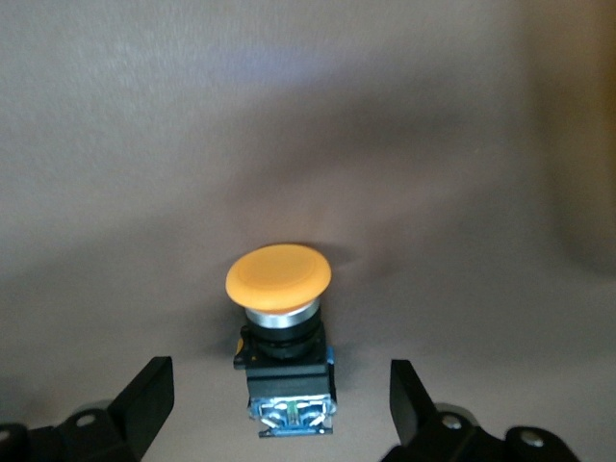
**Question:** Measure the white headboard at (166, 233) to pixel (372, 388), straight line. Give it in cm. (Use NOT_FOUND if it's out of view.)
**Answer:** NOT_FOUND

